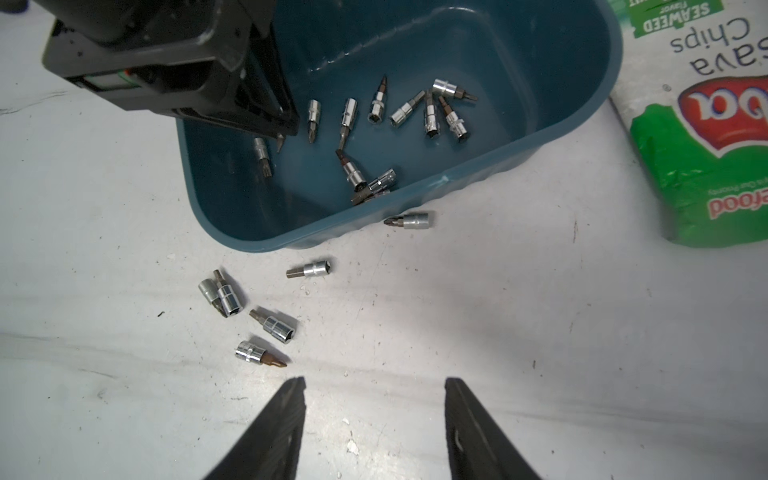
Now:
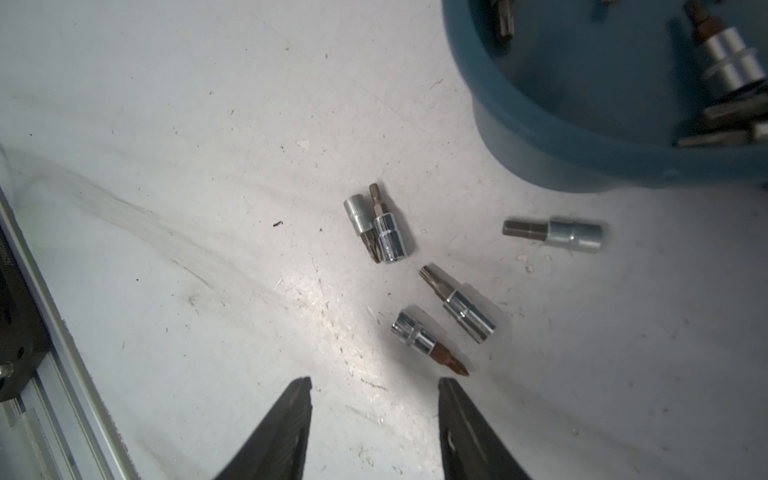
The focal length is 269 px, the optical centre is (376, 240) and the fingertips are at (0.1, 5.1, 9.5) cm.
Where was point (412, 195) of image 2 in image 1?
[241, 270]
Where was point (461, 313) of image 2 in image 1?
[271, 329]
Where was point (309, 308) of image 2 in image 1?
[190, 364]
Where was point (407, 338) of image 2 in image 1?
[246, 357]
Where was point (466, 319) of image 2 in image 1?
[274, 332]
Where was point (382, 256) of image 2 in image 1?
[226, 312]
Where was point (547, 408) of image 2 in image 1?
[330, 367]
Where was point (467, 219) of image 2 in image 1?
[272, 275]
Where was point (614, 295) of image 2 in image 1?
[346, 292]
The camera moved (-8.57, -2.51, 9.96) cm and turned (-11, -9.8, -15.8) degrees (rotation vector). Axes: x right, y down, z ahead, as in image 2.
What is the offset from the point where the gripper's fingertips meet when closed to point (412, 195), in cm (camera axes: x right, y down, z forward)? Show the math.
Same point in image 1: (241, 270)
Lens distortion: small
With the camera's turn undone = (241, 270) rotated by (11, 9.8, 15.8) degrees = (297, 189)
Parallax in x = 297 - 412 = -115 px
Pixels from centre = 297 - 376 = -79 px
Depth = (focal length * move right - pixels from centre * move ahead) / parallax = (269 * (-8.57) - (-79) * 9.96) / (-115) = (-2305.33 - (-786.84)) / (-115) = -1518.49 / (-115) = 13.2 cm
Right of the camera = (x - centre x) * depth / focal length = (412 - 376) * 13.2 / 269 = 1.8 cm
Down from the camera = (y - centre y) * depth / focal length = (195 - 240) * 13.2 / 269 = -2.2 cm
Offset = (right, down, depth) - fingertips = (1.8, -2.2, 13.2) - (0.1, 5.1, 9.5) = (1.7, -7.3, 3.7) cm
Between the fingers? no
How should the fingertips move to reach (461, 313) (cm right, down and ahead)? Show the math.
Same point in image 1: (271, 329)
Lens distortion: small
With the camera's turn undone = (271, 329) rotated by (11, 9.8, 15.8) degrees = (312, 249)
Parallax in x = 312 - 461 = -149 px
Pixels from centre = 312 - 376 = -64 px
Depth = (focal length * move right - pixels from centre * move ahead) / parallax = (269 * (-8.57) - (-64) * 9.96) / (-149) = (-2305.33 - (-637.44)) / (-149) = -1667.89 / (-149) = 11.2 cm
Right of the camera ≈ 3.6 cm
Down from the camera ≈ 2.9 cm
Offset = (right, down, depth) - fingertips = (3.6, 2.9, 11.2) - (0.1, 5.1, 9.5) = (3.5, -2.2, 1.7) cm
Between the fingers? no
